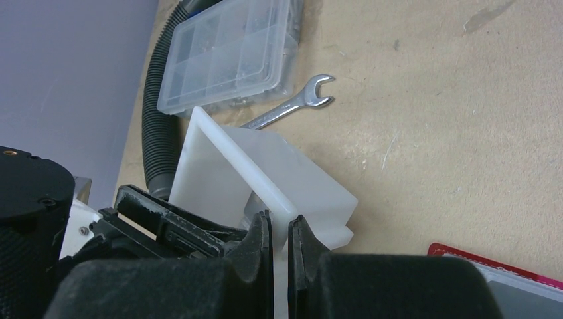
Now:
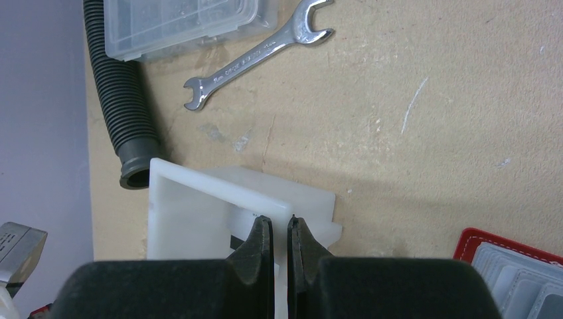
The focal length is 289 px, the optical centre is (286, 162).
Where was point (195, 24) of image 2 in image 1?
[231, 87]
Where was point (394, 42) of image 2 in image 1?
[376, 106]
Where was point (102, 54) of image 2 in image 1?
[153, 109]
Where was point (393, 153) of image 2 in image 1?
[375, 186]
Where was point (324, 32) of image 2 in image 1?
[326, 99]
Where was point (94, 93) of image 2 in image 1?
[133, 142]
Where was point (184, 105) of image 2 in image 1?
hidden
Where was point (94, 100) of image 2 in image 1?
[131, 148]
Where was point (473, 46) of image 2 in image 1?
[430, 109]
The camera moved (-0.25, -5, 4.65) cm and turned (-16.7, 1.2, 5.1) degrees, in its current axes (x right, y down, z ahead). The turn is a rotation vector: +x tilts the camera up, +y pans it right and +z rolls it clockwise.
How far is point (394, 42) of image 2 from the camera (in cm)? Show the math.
Match in image 1: (376, 106)
Lens distortion: small
Without the rotation = (376, 106) rotated by (16.7, -1.2, -5.1) degrees = (369, 2)
Disparity in y = 2 - 42 = -40 px
Pixels from centre = 2 - 162 = -160 px
Depth = (focal length × move down - pixels from centre × move ahead) / disparity = (289 × (-5) - (-160) × 4.65) / (-40) = (-1445 - (-744)) / (-40) = -701 / (-40) = 17.5 cm
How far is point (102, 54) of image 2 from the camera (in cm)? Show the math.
Match in image 1: (153, 109)
Lens distortion: small
Without the rotation = (153, 109) rotated by (16.7, -1.2, -5.1) degrees = (123, 28)
Disparity in y = 28 - 54 = -26 px
Pixels from centre = 28 - 162 = -134 px
Depth = (focal length × move down - pixels from centre × move ahead) / disparity = (289 × (-5) - (-134) × 4.65) / (-26) = (-1445 - (-623.1)) / (-26) = -821.9 / (-26) = 31.6 cm
